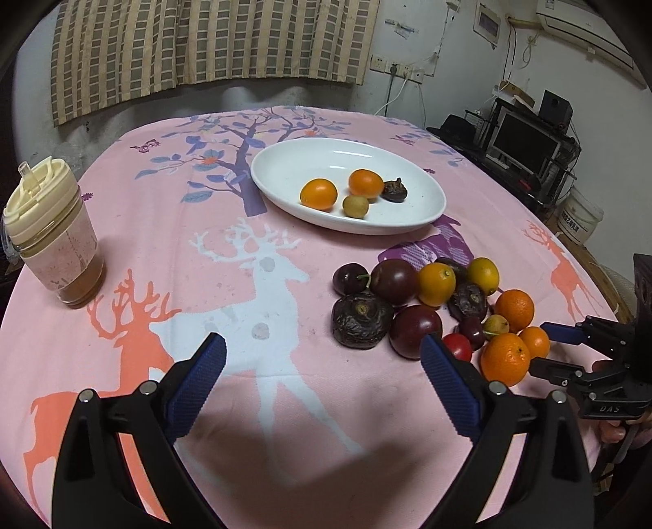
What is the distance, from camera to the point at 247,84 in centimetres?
83.0

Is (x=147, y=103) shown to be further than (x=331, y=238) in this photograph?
Yes

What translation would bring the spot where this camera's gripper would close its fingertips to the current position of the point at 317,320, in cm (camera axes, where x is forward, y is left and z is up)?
(5.5, 0.4, -0.5)

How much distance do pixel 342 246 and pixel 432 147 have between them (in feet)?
1.654

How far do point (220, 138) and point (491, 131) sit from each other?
166.0cm

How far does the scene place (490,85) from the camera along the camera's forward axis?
1038 mm

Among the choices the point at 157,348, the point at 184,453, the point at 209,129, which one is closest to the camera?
the point at 184,453

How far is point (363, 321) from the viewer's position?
166mm

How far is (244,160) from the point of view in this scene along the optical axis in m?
0.356

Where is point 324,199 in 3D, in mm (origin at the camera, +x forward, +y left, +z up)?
(255, -2, 72)

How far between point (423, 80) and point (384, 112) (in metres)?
0.337

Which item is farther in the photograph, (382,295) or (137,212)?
(137,212)

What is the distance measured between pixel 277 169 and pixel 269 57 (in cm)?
80.9

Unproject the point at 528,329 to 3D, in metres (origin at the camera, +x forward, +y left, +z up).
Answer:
(0.166, -0.187, -0.056)

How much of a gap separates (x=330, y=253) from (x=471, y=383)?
7.18 inches

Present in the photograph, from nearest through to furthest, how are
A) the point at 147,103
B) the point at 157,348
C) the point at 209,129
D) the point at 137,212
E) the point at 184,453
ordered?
1. the point at 184,453
2. the point at 157,348
3. the point at 137,212
4. the point at 209,129
5. the point at 147,103

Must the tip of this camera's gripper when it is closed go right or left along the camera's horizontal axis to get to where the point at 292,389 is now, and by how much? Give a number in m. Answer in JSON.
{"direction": "left", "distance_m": 0.019}

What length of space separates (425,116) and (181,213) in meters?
1.465

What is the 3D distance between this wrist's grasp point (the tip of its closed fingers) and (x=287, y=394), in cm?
5.1

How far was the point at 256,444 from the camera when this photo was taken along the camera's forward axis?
0.116 metres

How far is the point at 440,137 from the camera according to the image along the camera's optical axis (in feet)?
3.712

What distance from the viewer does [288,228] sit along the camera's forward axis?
254 mm

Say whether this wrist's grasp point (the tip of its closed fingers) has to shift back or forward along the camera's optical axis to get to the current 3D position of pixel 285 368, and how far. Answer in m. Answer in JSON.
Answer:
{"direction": "forward", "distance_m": 0.024}

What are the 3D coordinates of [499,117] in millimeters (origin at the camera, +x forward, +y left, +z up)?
(1098, -1143, 971)

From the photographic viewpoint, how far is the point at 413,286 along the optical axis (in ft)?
0.615

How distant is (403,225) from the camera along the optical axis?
22.4 centimetres

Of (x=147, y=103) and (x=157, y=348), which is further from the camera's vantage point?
(x=147, y=103)
